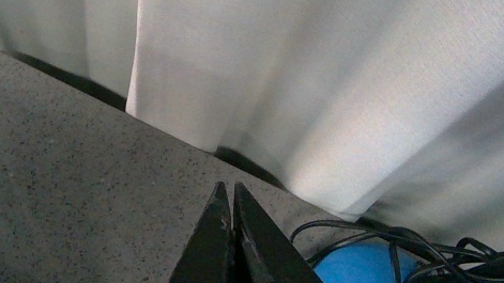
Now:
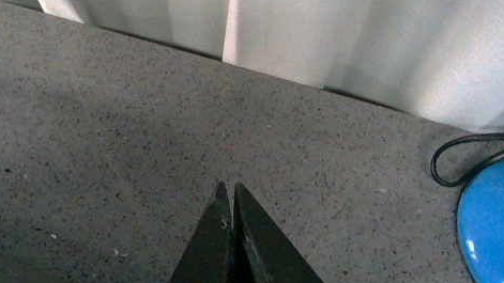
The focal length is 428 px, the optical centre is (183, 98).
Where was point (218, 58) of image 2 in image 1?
[122, 107]
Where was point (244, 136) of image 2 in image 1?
[128, 189]
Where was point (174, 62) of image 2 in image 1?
[78, 104]
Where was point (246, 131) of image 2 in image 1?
[131, 185]
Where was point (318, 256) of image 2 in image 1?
out of view
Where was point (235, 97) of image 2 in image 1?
[128, 149]
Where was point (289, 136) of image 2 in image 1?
[170, 195]
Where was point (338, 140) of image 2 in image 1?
hidden
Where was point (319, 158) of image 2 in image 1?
[193, 221]
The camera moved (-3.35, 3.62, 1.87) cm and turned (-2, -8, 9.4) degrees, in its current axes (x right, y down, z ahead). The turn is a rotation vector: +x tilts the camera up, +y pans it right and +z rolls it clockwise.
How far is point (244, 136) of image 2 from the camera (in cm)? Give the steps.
Same point in image 1: (128, 189)
Lens distortion: small
Corrected for the turn = (128, 189) rotated by (2, 8, -9.4) degrees = (202, 176)
Disparity in x = 202 - 244 = -42 px
Pixels from centre = 202 - 183 = 19 px
Depth = (focal length × move right - pixels from centre × move ahead) / disparity = (428 × (-3.35) - 19 × 1.87) / (-42) = (-1433.8 - 35.53) / (-42) = -1469.33 / (-42) = 35.0 cm
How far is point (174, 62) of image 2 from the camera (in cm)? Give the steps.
Same point in image 1: (78, 104)
Lens distortion: small
Corrected for the turn = (78, 104) rotated by (2, 8, -9.4) degrees = (141, 101)
Disparity in y = 101 - 62 = 39 px
Pixels from centre = 101 - 98 = 3 px
Depth = (focal length × move down - pixels from centre × move ahead) / disparity = (428 × 3.62 - 3 × 1.87) / 39 = (1549.36 - 5.61) / 39 = 1543.75 / 39 = 39.6 cm
